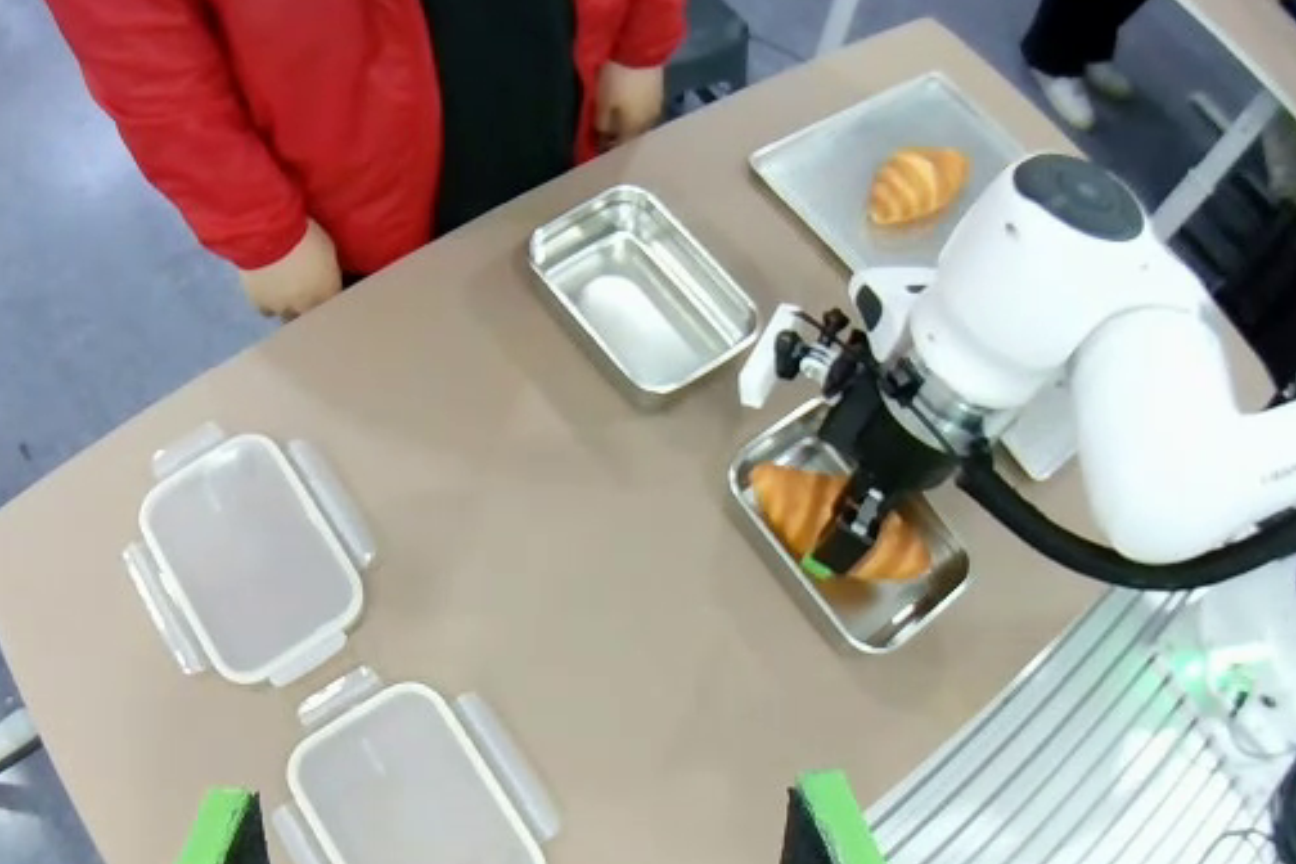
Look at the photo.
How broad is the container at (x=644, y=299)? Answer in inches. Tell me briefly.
The container at (x=644, y=299) is approximately 7.1 inches in width.
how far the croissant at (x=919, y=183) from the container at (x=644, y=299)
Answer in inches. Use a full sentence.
The direct distance between the croissant at (x=919, y=183) and the container at (x=644, y=299) works out to 11.8 inches.
